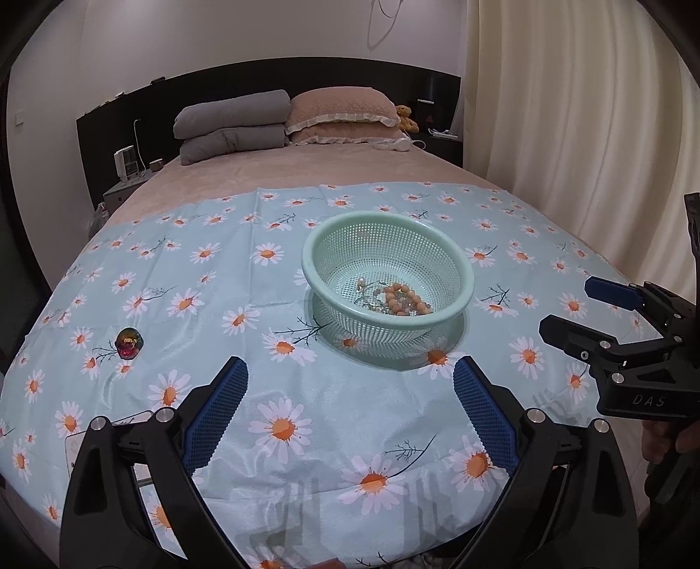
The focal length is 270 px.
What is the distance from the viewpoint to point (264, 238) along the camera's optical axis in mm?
469

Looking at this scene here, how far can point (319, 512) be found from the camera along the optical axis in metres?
0.167

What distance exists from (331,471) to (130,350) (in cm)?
28.9

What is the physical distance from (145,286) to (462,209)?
0.717m

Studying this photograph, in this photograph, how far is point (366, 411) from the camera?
23.8cm

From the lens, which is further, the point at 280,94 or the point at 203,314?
the point at 280,94

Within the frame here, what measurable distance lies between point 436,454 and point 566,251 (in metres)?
0.627

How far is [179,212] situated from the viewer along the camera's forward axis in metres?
0.603

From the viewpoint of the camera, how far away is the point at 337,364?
27.8 centimetres

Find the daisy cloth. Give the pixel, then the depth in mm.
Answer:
[280,438], 213 mm

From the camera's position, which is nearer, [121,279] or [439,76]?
[121,279]

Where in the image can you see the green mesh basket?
[455, 267]

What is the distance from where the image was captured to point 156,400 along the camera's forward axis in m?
0.217

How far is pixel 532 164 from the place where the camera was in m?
1.115

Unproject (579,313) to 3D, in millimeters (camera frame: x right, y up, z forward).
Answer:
(398, -49, 337)

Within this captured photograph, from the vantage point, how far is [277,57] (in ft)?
4.073

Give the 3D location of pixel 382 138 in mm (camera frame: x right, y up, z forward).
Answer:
(191, 839, 1382)

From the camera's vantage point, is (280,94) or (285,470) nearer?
(285,470)

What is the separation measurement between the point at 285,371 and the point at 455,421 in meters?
0.181

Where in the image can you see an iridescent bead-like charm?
(129, 342)
